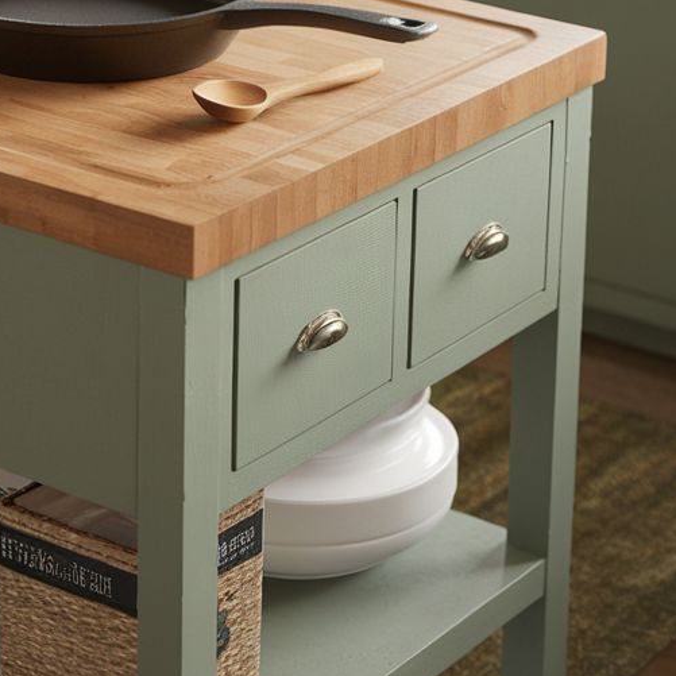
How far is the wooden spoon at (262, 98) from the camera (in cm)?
174.1
